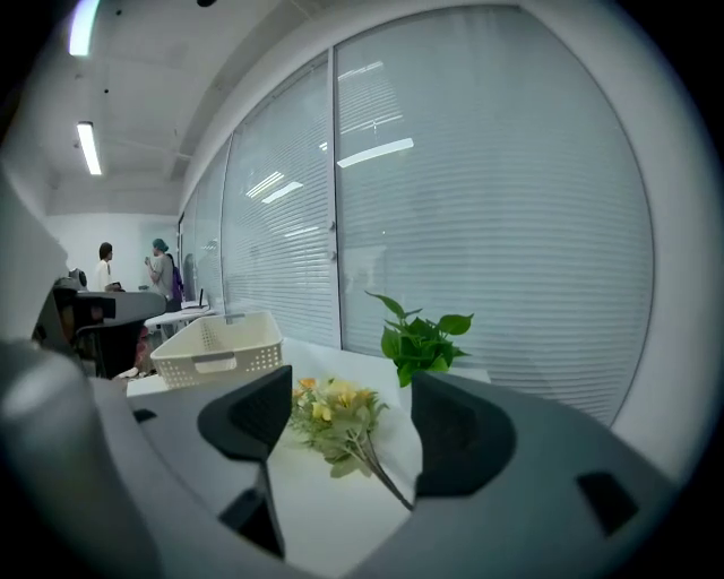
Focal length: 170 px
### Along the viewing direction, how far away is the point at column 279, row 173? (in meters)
0.717 m

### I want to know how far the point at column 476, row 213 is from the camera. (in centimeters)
36.8 cm

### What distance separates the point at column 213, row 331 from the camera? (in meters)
0.468 m

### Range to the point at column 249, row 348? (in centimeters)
25.4 cm

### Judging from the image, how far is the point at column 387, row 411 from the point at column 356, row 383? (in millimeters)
112 mm

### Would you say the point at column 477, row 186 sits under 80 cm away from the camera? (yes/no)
Yes

